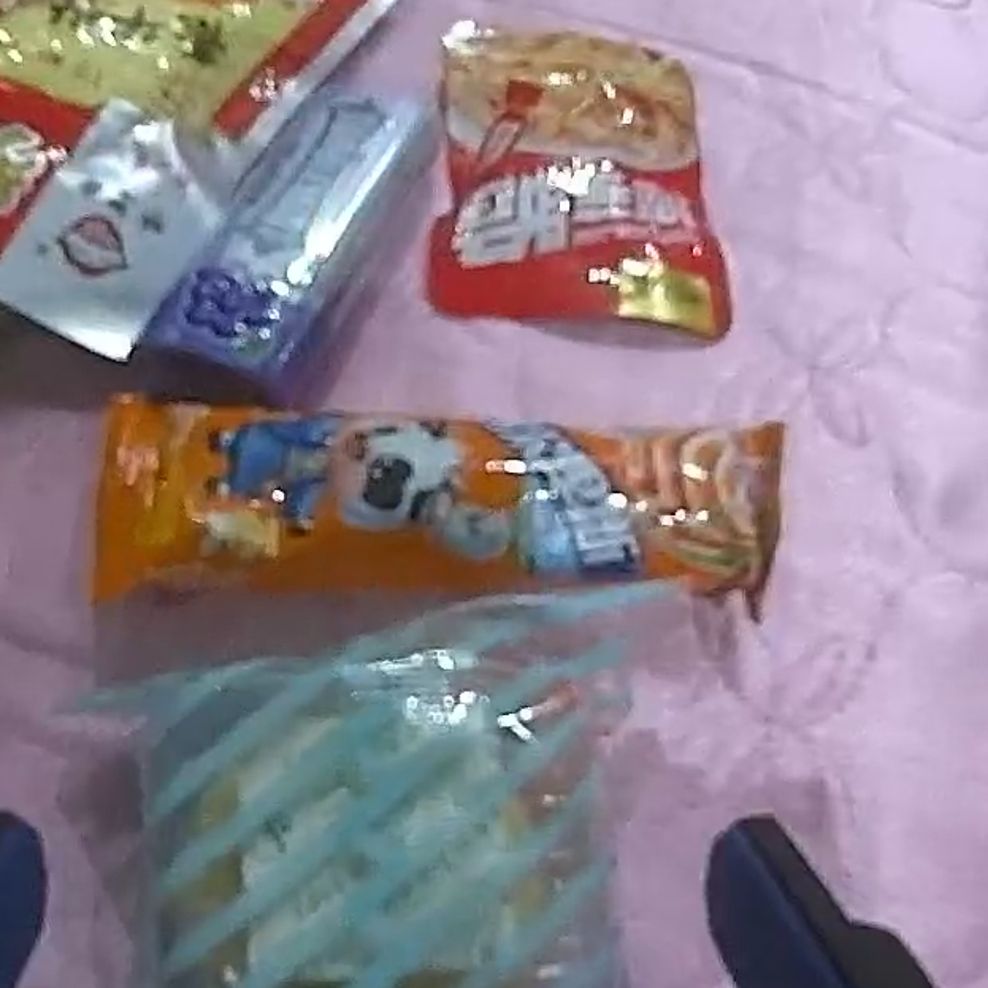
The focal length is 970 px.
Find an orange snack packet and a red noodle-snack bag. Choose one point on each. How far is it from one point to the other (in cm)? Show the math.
Orange snack packet: at (206, 497), depth ≈ 13.7 cm
Red noodle-snack bag: at (576, 160), depth ≈ 18.6 cm
Gap across the image ≈ 9.9 cm
Depth gap = 18.6 - 13.7 = 4.9 cm
Straight-line distance = √(gap across the image² + depth gap²) = √(9.9² + 4.9²) = 11.0 cm
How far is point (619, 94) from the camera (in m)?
0.198
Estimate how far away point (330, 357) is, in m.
0.173
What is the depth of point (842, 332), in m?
0.176
